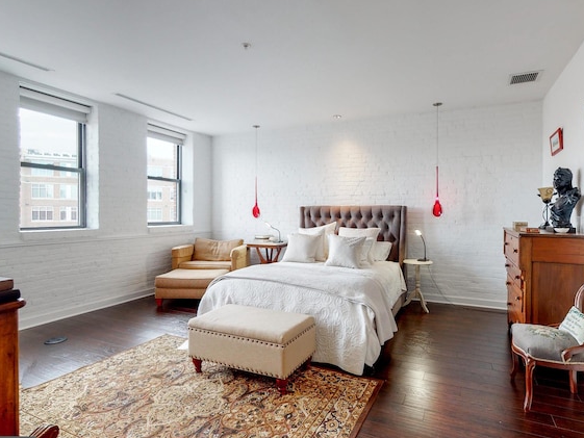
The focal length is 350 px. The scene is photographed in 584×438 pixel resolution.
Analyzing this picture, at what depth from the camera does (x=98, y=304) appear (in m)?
4.54

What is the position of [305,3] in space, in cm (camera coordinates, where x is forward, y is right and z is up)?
(238, 9, 148)

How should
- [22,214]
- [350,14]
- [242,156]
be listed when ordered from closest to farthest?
[350,14] → [22,214] → [242,156]

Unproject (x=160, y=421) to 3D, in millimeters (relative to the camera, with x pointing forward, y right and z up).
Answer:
(2157, -806, -1246)

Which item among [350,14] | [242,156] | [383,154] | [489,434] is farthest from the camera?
[242,156]

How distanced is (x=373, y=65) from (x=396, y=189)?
7.30 feet

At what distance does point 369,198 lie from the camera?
535 centimetres

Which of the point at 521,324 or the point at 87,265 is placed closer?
the point at 521,324

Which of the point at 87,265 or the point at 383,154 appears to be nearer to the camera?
the point at 87,265

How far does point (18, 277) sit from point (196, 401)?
8.93 ft

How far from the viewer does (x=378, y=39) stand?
2.87m

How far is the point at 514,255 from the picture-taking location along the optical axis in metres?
3.18

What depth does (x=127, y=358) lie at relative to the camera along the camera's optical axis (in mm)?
3039

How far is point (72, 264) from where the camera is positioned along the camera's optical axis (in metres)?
4.26

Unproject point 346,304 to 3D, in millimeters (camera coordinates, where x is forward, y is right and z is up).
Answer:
(2900, 446, -703)

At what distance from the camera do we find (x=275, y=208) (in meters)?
6.04

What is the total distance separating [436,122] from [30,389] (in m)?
5.29

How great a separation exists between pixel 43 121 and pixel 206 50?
8.17ft

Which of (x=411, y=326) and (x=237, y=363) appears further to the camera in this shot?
(x=411, y=326)

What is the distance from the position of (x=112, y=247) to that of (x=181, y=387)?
9.36 ft

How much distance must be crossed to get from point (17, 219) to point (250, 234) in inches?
133

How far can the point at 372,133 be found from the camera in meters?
5.32

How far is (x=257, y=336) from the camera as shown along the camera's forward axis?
250 centimetres
